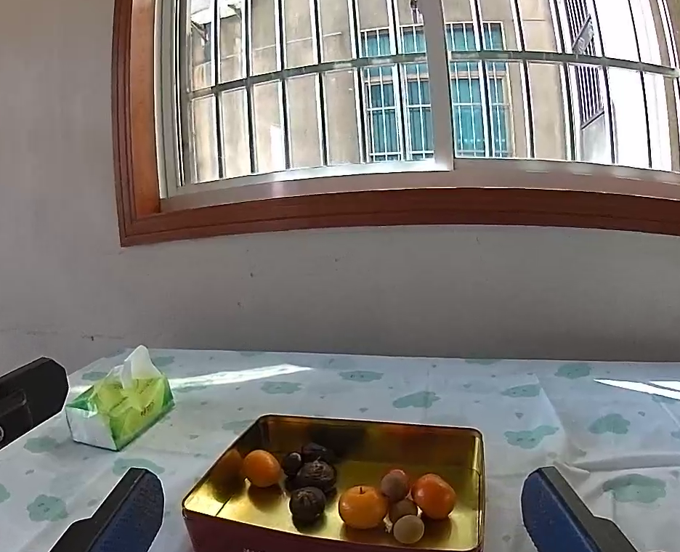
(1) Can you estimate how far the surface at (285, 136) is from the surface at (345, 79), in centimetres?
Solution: 21.2
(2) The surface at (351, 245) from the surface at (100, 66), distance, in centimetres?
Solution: 83.7
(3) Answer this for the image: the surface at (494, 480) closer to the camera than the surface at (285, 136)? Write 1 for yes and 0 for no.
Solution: 1
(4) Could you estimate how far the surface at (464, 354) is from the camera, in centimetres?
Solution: 82.4
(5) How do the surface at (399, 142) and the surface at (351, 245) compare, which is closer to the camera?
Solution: surface at (351, 245)
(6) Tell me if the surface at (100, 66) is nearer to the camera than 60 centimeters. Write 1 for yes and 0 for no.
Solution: 0
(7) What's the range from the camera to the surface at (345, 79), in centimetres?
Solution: 104.0
